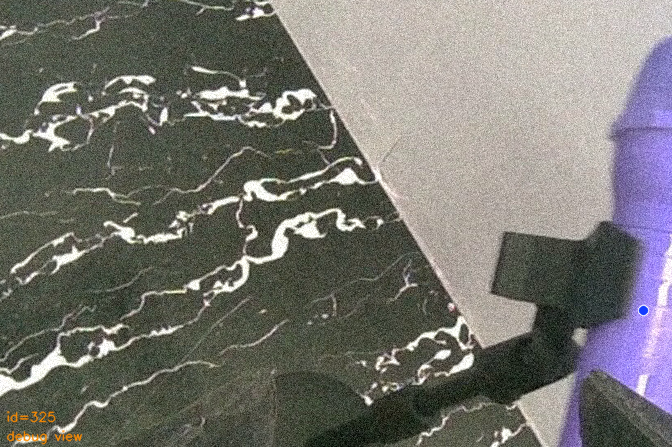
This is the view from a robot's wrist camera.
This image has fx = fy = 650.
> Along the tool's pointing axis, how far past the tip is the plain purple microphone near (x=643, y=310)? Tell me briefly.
Approx. 5.2 cm.
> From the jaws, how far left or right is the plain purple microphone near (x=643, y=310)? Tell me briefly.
Around 7.1 cm right.
